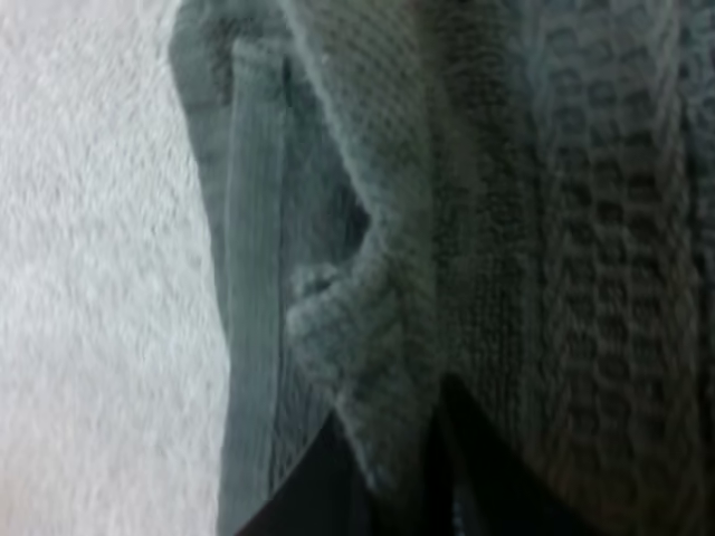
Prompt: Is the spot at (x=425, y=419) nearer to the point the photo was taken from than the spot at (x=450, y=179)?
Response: Yep

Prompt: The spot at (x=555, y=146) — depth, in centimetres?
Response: Approximately 11.5 centimetres

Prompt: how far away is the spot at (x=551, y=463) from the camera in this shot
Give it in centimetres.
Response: Approximately 11.7 centimetres

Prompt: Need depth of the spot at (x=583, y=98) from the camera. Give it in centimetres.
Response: Approximately 11.1 centimetres

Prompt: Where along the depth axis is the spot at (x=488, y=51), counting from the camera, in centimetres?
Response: Approximately 11.7 centimetres

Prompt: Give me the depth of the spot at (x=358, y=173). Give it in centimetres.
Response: Approximately 11.0 centimetres

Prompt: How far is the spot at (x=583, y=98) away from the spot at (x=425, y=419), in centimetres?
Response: Approximately 5.8 centimetres

